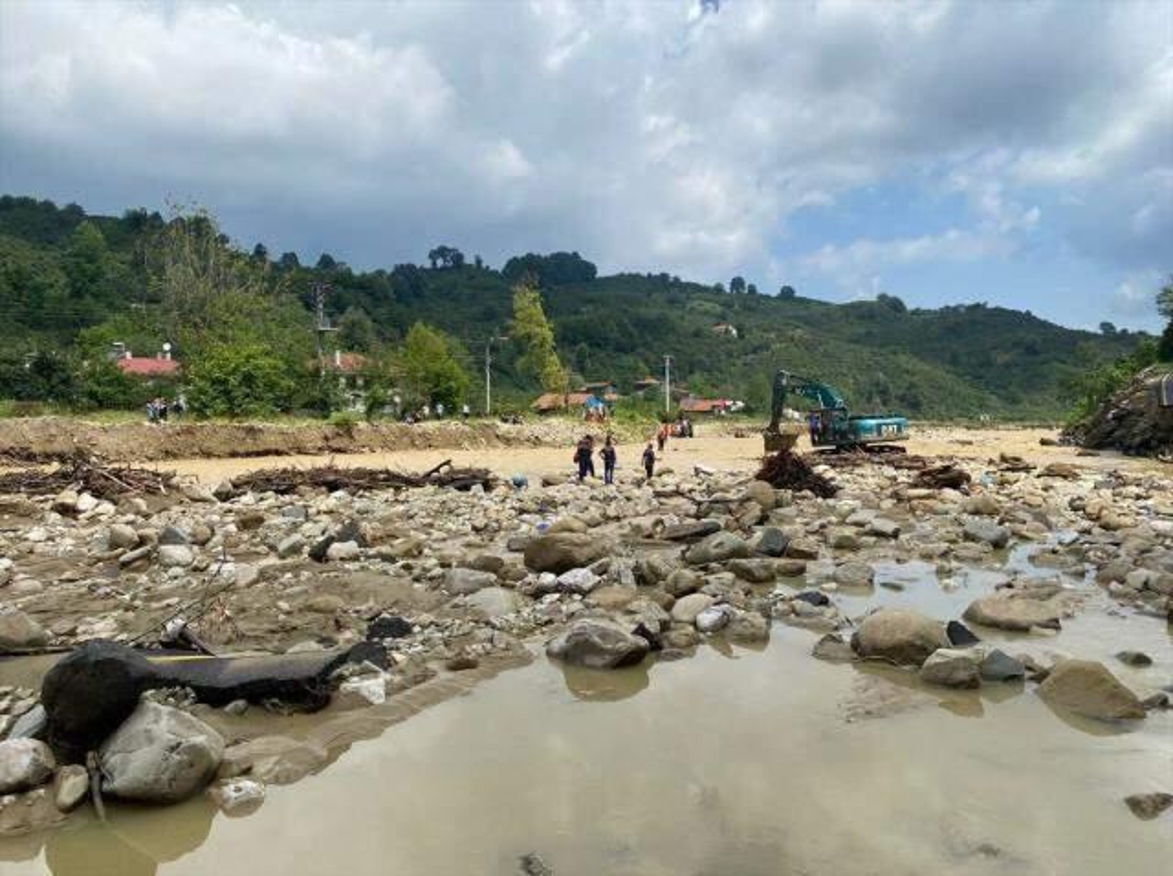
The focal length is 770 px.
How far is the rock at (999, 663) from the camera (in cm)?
596.5
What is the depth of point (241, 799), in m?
4.230
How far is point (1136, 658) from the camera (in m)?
6.447
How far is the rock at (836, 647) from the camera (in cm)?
664.5
